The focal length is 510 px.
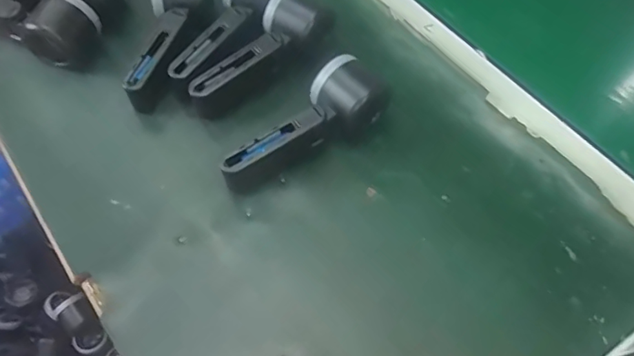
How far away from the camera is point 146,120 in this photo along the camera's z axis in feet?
1.604

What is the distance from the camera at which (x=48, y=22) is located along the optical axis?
1.548 ft

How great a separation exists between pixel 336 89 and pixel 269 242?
148mm

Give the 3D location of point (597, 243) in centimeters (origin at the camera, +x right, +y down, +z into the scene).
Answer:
(23.9, 5.6, 43.3)

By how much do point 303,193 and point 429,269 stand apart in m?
0.126

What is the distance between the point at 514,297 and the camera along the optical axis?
0.416 m

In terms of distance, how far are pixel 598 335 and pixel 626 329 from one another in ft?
0.072

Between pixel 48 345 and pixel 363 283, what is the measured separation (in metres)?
0.705

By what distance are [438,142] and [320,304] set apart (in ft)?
0.613

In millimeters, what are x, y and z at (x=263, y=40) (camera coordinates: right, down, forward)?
(-50, -130, 481)

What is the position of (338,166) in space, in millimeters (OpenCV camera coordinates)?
(20, -10, 465)

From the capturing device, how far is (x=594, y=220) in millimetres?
441

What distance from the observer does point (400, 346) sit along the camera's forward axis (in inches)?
15.51

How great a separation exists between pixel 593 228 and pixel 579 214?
0.016m

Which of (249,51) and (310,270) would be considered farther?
(249,51)

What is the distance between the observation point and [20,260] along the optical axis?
1004 millimetres

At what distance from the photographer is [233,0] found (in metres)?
0.514

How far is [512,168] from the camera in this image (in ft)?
1.520

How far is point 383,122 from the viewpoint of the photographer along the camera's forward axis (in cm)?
47.8

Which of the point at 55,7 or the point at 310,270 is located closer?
the point at 310,270
